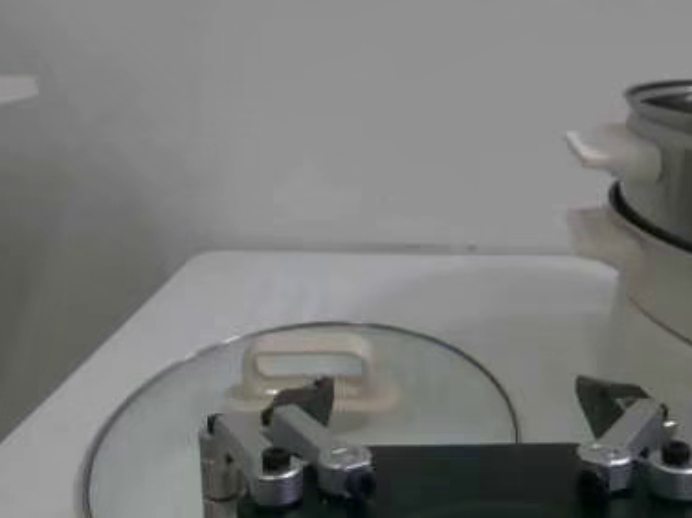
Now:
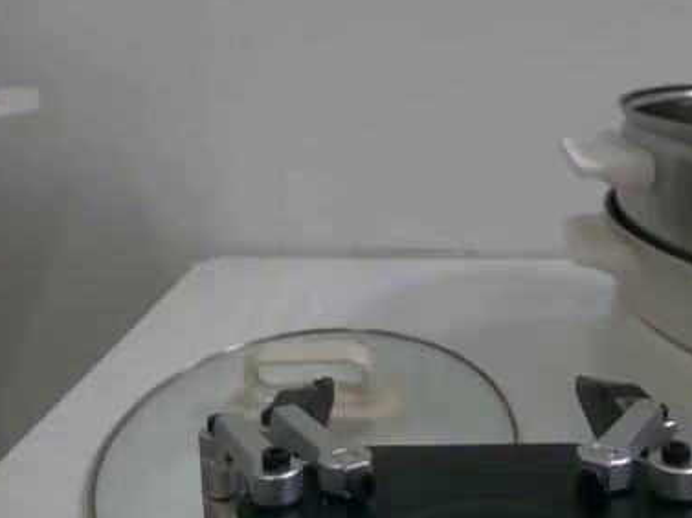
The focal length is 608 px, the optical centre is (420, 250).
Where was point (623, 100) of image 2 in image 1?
[629, 92]
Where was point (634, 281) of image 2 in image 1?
[637, 274]
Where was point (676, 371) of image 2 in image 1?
[680, 366]
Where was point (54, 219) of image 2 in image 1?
[51, 210]
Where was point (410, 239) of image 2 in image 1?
[409, 234]
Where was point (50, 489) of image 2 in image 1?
[44, 479]
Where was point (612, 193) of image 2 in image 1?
[616, 186]
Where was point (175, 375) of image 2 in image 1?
[172, 367]
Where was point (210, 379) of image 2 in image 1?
[207, 370]
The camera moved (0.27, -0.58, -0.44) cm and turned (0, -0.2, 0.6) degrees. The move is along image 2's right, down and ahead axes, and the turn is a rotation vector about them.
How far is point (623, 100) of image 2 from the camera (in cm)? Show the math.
Same point in image 1: (629, 92)
Lens distortion: small
With the camera's turn undone = (629, 92) rotated by (0, 0.2, -0.6) degrees = (630, 90)
Parallax in y = 90 - 100 = -10 px
Pixels from centre = 90 - 250 = -160 px
Depth = (focal length * move down - pixels from centre * move ahead) / parallax = (608 * (-0.58) - (-160) * (-0.44)) / (-10) = (-352.64 - 70.4) / (-10) = -423.04 / (-10) = 42.3 cm
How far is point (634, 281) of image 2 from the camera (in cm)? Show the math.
Same point in image 1: (637, 274)
Lens distortion: small
With the camera's turn undone = (637, 274) rotated by (0, 0.2, -0.6) degrees = (640, 272)
Parallax in y = 272 - 281 = -9 px, too small to triangulate
Depth by eye: about 37.4 cm
